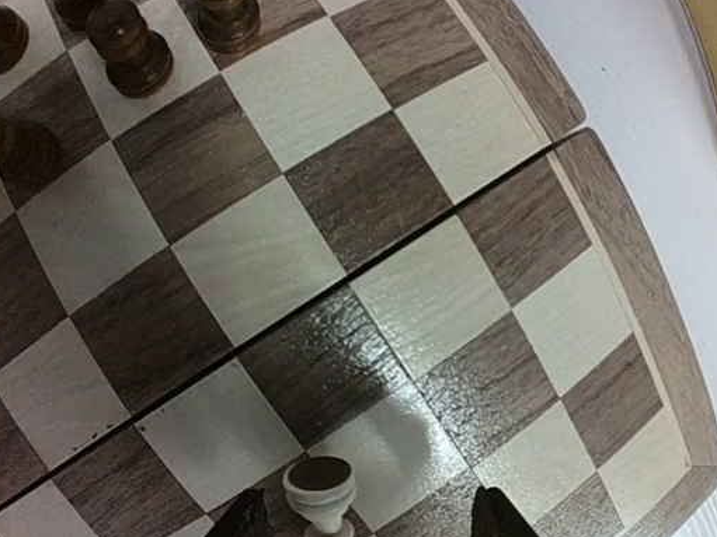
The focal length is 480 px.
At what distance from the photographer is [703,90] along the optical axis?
6.25 inches

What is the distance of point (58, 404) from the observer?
9.8 centimetres

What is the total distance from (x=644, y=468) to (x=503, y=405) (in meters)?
0.062

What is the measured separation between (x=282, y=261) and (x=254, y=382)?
1.12 inches

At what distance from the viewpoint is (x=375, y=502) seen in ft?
0.363

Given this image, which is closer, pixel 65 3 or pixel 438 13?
pixel 65 3

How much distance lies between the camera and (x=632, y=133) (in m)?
0.151

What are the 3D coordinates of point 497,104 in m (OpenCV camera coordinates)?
(0.036, -0.042, 0.115)

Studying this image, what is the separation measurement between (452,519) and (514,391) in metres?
0.038

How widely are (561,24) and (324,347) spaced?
139 mm

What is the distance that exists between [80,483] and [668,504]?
18.2 centimetres

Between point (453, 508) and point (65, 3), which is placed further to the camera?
point (453, 508)

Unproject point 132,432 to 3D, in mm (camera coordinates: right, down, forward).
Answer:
(-54, 39, 101)

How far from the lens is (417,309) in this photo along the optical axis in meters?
0.112

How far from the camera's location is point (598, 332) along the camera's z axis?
121 millimetres

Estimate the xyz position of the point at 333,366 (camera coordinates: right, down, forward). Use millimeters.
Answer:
(-6, 23, 109)

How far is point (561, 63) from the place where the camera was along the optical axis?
146 mm

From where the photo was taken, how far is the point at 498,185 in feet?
0.378

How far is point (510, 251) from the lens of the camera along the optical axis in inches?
4.55

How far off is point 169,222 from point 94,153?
0.026 m
